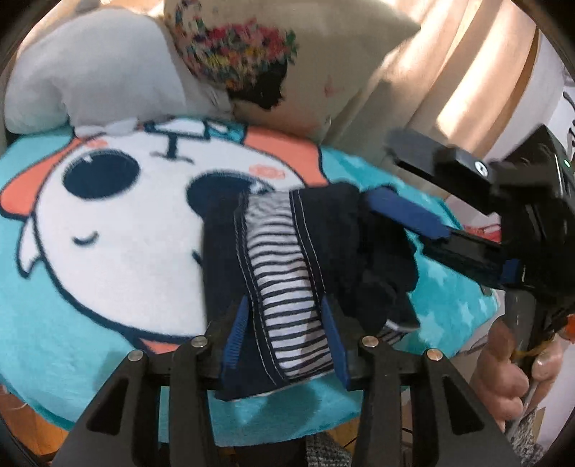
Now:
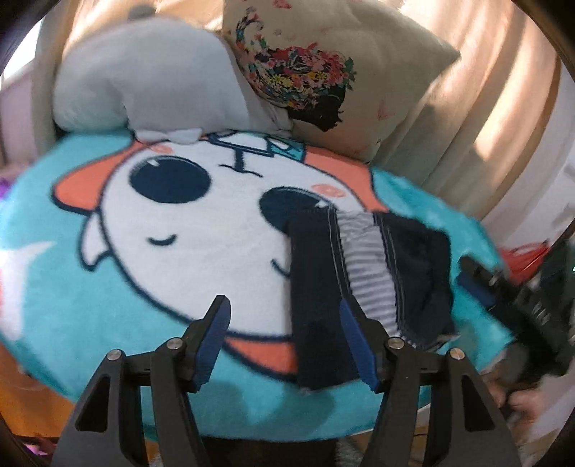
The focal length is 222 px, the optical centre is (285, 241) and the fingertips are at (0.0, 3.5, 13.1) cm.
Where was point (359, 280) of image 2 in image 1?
[264, 265]
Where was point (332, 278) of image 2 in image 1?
[236, 266]
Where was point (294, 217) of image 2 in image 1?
[214, 203]
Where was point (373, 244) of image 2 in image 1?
[281, 223]
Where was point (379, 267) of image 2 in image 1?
[288, 248]
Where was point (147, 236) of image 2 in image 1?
[72, 237]
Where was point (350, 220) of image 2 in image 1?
[261, 200]
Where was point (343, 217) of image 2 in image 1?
[255, 198]
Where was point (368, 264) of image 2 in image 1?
[275, 246]
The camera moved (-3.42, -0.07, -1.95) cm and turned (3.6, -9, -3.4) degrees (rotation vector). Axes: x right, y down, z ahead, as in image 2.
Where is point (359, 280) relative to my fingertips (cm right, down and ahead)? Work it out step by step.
Same point in image 1: (264, 265)
Lens distortion: too large to triangulate
Depth: about 15.1 cm
Right of the camera: about 5.3 cm
Down from the camera: about 2.8 cm
Offset = (right, down, depth) - fingertips = (5.3, 2.8, 15.1) - (0.0, 3.5, 13.1) = (5.3, -0.7, 2.0) cm
Would closing now pinch that exact spot? no
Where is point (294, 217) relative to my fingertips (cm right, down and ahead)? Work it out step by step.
Same point in image 1: (214, 203)
Lens distortion: small
With the camera's turn undone = (214, 203) rotated by (-3.6, 9, 3.4) degrees = (253, 215)
Disparity in x = 253 - 294 = -41 px
Pixels from centre = 253 - 285 = -32 px
Depth = (focal length * move right - pixels from centre * move ahead) / disparity = (222 * (-3.42) - (-32) * (-1.95)) / (-41) = (-759.24 - 62.4) / (-41) = -821.64 / (-41) = 20.0 cm
Right of the camera = (x - centre x) * depth / focal length = (294 - 285) * 20.0 / 222 = 0.8 cm
Down from the camera = (y - centre y) * depth / focal length = (217 - 241) * 20.0 / 222 = -2.2 cm
Offset = (right, down, depth) - fingertips = (0.8, -2.2, 20.0) - (0.0, 3.5, 13.1) = (0.8, -5.7, 6.9) cm
Would closing now pinch that exact spot? no
